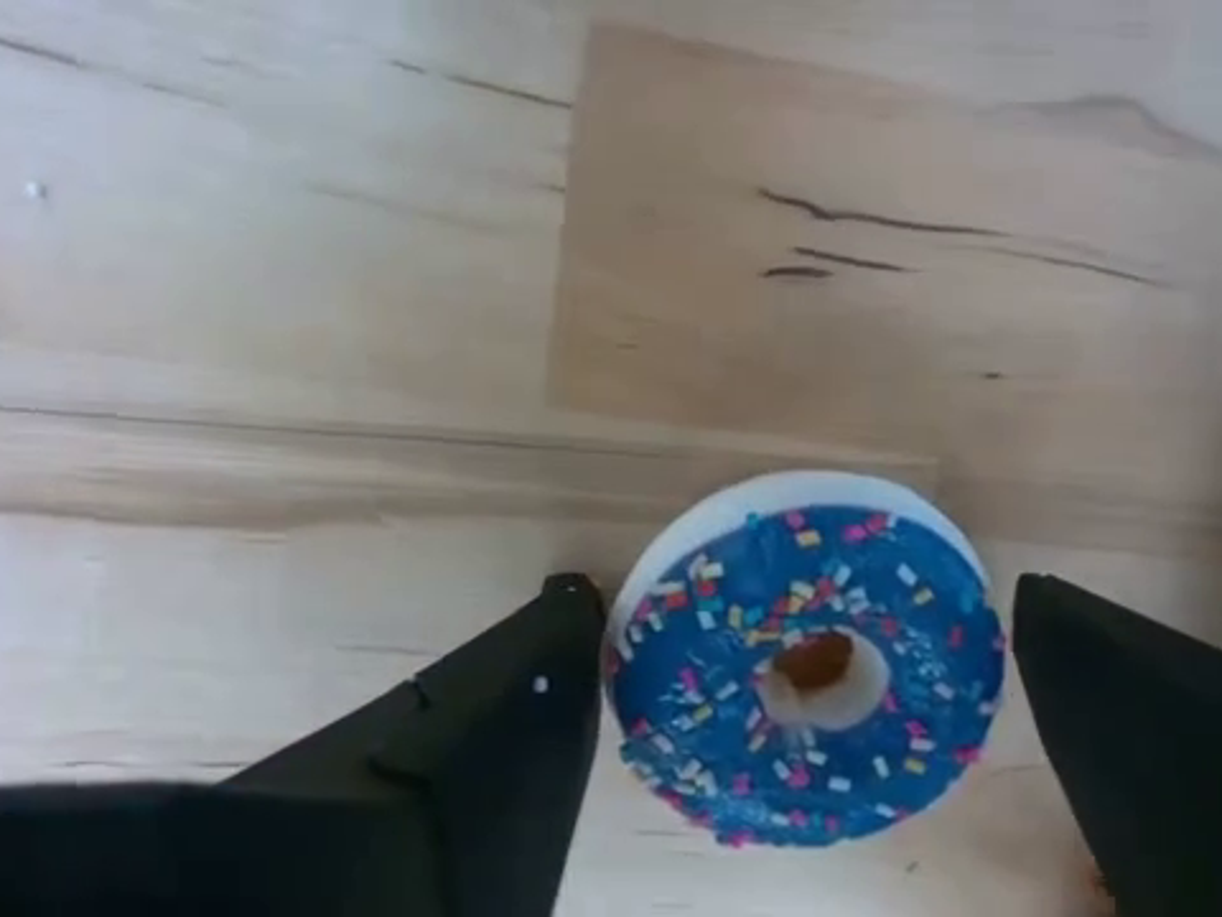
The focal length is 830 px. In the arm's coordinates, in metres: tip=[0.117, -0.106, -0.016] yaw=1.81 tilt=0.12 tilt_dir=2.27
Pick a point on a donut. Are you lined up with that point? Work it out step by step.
Donut: pixel (754, 661)
Spot straight below the gripper: (811, 604)
Offset right in the image ≈ -0.009 m
Offset up in the image ≈ 0.001 m
Image right, in the arm's axes = (cos(yaw), sin(yaw)) = (cos(1.81), sin(1.81)) = (-0.237, 0.972)
Image up, in the arm's axes = (-sin(yaw), cos(yaw)) = (-0.972, -0.237)
Move = offset right · image right + offset up · image up = -0.009 · (-0.237, 0.972) + 0.001 · (-0.972, -0.237) = (0.001, -0.009) m
Target = tip + move = (0.117, -0.106) + (0.001, -0.009) = (0.118, -0.115) m
Length of the move = √(0.001² + (-0.009)²) = 0.009 m
Lined up (within 0.02 m)? 0.009 < 0.02, so yes
